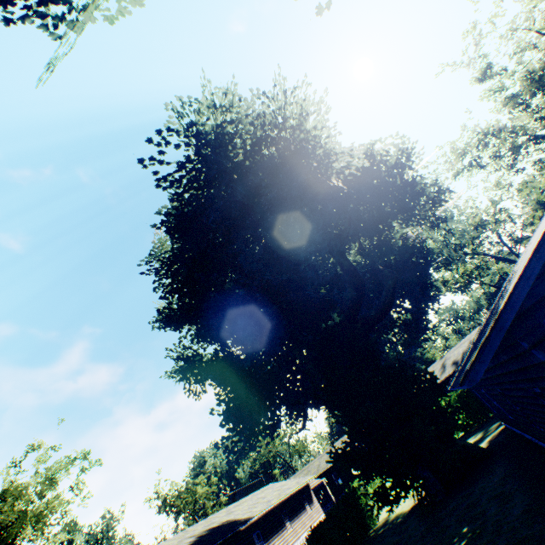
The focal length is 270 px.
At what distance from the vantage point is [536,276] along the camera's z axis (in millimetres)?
5059

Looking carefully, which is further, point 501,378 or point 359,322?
point 359,322

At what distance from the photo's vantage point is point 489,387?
11641 mm

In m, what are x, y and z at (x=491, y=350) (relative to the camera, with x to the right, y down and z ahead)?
(3.71, 1.32, 4.61)

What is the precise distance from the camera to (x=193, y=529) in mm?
23562

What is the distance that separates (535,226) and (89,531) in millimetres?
117857

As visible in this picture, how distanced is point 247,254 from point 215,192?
387 centimetres

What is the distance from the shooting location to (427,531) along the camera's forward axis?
11.9 metres

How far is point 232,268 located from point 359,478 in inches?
572

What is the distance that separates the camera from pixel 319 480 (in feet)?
118

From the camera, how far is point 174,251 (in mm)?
23750

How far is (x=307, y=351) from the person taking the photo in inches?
816

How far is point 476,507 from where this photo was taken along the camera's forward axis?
10.8 m

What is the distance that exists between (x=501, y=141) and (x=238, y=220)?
1181 inches

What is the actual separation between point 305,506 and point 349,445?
19.9 m

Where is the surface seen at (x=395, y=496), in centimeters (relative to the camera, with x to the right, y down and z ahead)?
(660, 1203, 1461)

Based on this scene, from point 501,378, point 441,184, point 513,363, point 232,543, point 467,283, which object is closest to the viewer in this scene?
point 513,363

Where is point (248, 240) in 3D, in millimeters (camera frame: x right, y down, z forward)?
(-1332, -1752, 14953)

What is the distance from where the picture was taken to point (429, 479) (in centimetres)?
1477

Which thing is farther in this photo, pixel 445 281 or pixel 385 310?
pixel 445 281

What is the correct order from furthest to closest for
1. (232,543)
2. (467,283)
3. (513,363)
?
(467,283)
(232,543)
(513,363)

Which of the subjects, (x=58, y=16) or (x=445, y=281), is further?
(x=445, y=281)

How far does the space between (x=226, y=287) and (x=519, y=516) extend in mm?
17585
